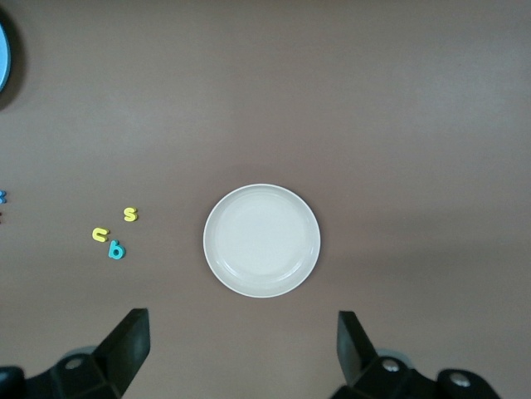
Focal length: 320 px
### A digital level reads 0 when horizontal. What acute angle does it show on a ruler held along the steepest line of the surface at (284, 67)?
0°

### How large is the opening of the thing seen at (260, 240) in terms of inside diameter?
18.8 cm

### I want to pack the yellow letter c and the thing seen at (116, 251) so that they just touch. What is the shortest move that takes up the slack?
0.9 cm

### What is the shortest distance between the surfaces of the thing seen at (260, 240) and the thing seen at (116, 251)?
14.9 cm

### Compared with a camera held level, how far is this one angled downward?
82°

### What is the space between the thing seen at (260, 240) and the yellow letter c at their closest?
17.4 cm

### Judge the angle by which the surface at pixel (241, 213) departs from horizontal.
4°

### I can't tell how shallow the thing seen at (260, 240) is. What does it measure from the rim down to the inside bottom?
1.7 cm

